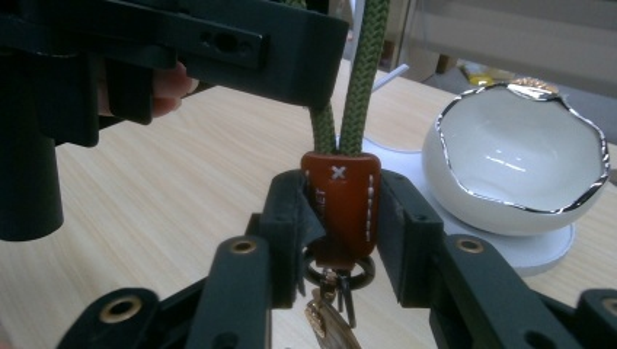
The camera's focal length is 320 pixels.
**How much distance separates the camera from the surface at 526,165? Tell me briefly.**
Roughly 288 mm from the viewpoint.

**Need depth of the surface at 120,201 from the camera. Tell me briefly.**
The depth is 324 mm.

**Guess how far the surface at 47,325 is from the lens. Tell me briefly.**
I'd estimate 227 mm.

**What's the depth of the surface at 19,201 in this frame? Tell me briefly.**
Its depth is about 129 mm.

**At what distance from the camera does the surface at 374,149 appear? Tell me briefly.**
About 373 mm from the camera.

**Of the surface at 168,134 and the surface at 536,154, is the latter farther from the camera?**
No.

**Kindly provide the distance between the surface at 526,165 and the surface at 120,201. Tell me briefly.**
roughly 397 mm

